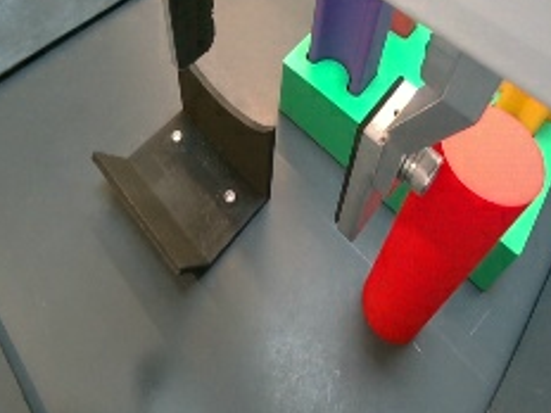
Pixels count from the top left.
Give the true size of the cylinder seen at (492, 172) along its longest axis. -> 14.7cm
